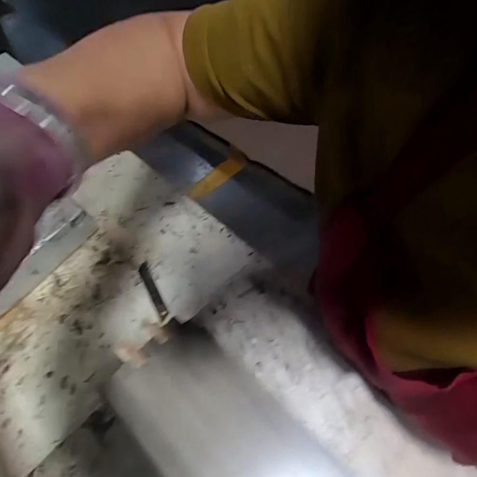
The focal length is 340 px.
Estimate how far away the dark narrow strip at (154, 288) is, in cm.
50.9
